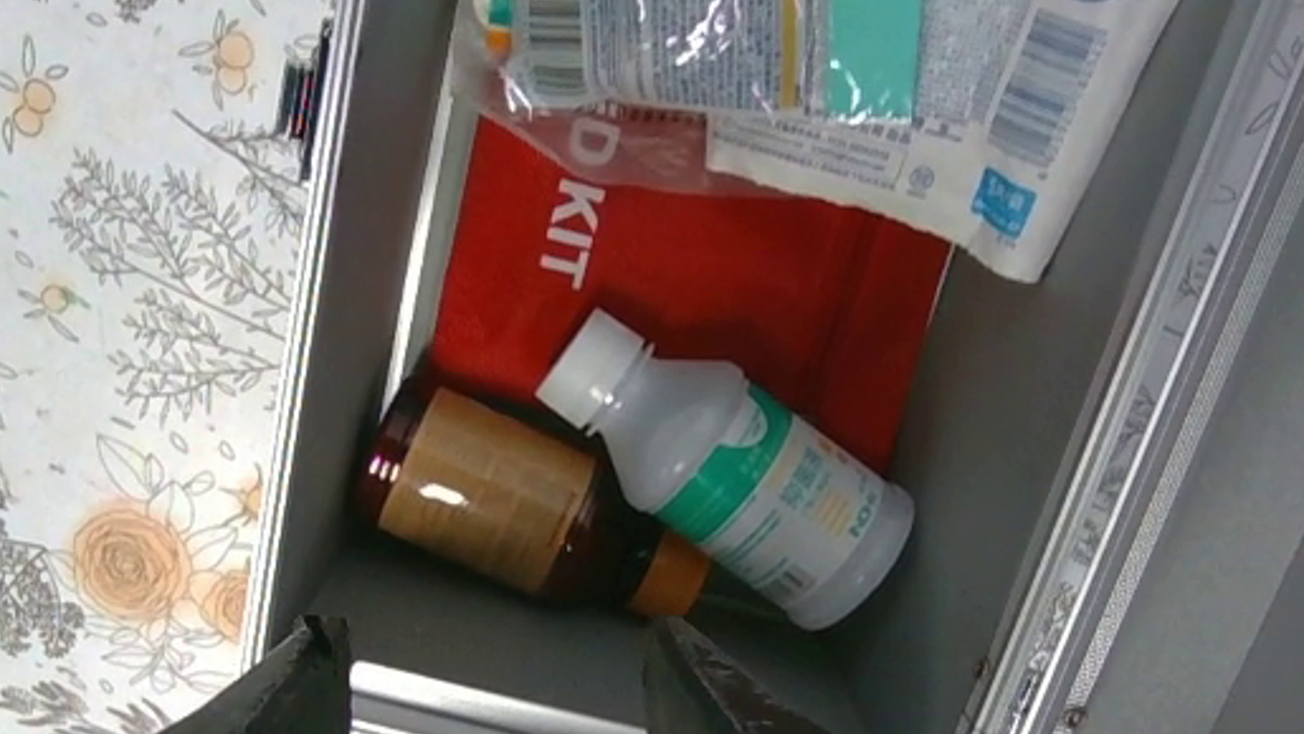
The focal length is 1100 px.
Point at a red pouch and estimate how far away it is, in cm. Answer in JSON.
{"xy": [778, 284], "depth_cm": 29.5}
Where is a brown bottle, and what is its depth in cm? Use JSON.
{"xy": [495, 494], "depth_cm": 29.6}
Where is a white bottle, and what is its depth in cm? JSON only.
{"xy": [725, 466], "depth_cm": 27.6}
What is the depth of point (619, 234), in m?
0.292
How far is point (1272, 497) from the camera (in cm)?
20.6
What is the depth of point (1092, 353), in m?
0.214
